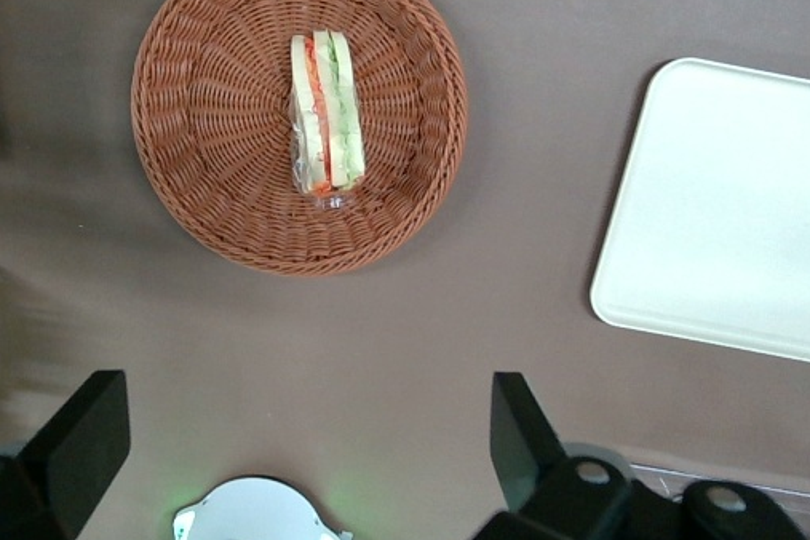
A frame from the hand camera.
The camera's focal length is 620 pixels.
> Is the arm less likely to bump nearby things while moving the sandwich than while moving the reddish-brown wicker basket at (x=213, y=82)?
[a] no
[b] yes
[b]
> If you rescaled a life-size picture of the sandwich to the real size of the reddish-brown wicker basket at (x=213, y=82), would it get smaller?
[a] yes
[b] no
[b]
